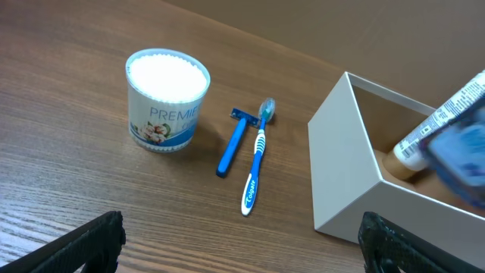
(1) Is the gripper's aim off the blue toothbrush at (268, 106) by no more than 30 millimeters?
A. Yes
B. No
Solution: B.
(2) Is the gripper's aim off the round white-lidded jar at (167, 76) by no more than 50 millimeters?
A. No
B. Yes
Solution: A.
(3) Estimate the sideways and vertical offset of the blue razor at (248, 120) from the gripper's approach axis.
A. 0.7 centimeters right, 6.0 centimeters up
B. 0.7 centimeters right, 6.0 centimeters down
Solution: B.
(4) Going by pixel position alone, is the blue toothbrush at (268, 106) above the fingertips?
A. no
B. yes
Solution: B.
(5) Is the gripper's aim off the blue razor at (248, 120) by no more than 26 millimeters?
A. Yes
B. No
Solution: B.
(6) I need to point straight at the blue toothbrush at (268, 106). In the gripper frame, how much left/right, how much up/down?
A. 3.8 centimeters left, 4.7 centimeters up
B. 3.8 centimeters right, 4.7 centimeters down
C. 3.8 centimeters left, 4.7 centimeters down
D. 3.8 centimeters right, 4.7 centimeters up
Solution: B.
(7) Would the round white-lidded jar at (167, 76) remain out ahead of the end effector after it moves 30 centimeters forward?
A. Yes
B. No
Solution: B.
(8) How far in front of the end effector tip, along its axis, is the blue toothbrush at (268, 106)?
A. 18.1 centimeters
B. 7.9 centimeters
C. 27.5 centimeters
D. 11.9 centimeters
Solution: C.
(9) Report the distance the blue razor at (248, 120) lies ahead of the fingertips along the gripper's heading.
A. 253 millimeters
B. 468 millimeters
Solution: A.
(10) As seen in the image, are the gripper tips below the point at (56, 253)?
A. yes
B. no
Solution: B.
